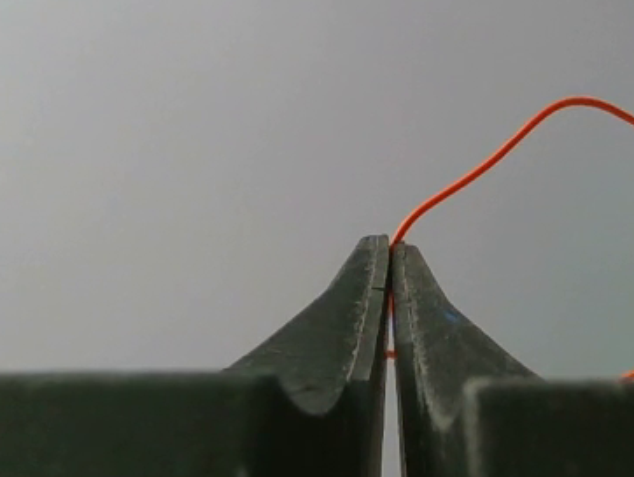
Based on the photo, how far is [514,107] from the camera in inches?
29.12

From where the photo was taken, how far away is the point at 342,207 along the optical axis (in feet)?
2.380

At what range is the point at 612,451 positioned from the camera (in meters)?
0.031

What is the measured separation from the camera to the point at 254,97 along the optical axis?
740 mm

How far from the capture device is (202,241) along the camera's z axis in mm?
722

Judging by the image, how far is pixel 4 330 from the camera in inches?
28.04

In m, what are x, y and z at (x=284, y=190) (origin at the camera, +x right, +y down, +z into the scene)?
(-0.033, -0.051, 0.727)

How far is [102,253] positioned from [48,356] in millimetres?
109

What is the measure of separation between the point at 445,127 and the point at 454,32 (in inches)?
4.44

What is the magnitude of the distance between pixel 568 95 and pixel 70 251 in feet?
1.823

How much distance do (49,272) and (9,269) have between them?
0.039 meters

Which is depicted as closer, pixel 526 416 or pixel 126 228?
pixel 526 416

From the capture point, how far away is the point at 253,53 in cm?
74.6

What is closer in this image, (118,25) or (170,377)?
(170,377)

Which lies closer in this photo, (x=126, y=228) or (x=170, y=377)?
(x=170, y=377)

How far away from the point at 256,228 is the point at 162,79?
19.0cm

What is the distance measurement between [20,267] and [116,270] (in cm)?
9.3

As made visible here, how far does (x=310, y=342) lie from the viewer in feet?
0.296

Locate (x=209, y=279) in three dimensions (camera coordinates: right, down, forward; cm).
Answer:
(-10.7, 4.0, 71.7)

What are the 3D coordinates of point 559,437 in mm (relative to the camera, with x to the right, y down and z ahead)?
(11, 9, 32)

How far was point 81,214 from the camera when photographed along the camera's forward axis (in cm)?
72.5
